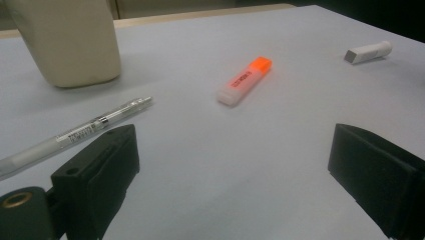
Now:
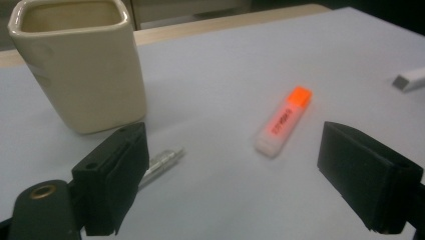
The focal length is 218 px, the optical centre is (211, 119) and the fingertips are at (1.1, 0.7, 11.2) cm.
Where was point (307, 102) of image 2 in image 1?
[266, 68]
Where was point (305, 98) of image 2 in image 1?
[264, 64]
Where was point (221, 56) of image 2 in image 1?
[193, 36]
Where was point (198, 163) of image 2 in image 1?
[165, 109]
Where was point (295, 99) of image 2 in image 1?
[255, 65]
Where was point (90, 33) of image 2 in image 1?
out of view
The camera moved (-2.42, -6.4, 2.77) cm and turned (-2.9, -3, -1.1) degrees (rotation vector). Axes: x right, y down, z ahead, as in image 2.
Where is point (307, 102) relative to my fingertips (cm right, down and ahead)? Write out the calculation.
Same point in image 1: (266, 68)
Lens distortion: small
Corrected for the turn = (266, 68) rotated by (2.9, 3, 1.1) degrees = (280, 57)
Disparity in y = 57 - 102 = -45 px
Pixels from centre = 57 - 119 = -62 px
Depth = (focal length × move down - pixels from centre × move ahead) / disparity = (218 × (-6.4) - (-62) × 2.77) / (-45) = (-1395.2 - (-171.74)) / (-45) = -1223.46 / (-45) = 27.2 cm
Right of the camera = (x - centre x) × depth / focal length = (307 - 211) × 27.2 / 218 = 12.0 cm
Down from the camera = (y - centre y) × depth / focal length = (102 - 119) × 27.2 / 218 = -2.1 cm
From the fingertips = (right, down, depth) - fingertips = (12.0, -2.1, 27.2) - (1.1, 0.7, 11.2) = (10.9, -2.8, 16.0) cm
Between the fingers? no
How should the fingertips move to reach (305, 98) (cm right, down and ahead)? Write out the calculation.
Same point in image 1: (264, 64)
Lens distortion: small
Corrected for the turn = (264, 64) rotated by (2.9, 3, 1.1) degrees = (278, 52)
Disparity in y = 52 - 98 = -46 px
Pixels from centre = 52 - 119 = -67 px
Depth = (focal length × move down - pixels from centre × move ahead) / disparity = (218 × (-6.4) - (-67) × 2.77) / (-46) = (-1395.2 - (-185.59)) / (-46) = -1209.61 / (-46) = 26.3 cm
Right of the camera = (x - centre x) × depth / focal length = (305 - 211) × 26.3 / 218 = 11.3 cm
Down from the camera = (y - centre y) × depth / focal length = (98 - 119) × 26.3 / 218 = -2.5 cm
From the fingertips = (right, down, depth) - fingertips = (11.3, -2.5, 26.3) - (1.1, 0.7, 11.2) = (10.2, -3.2, 15.1) cm
Between the fingers? no
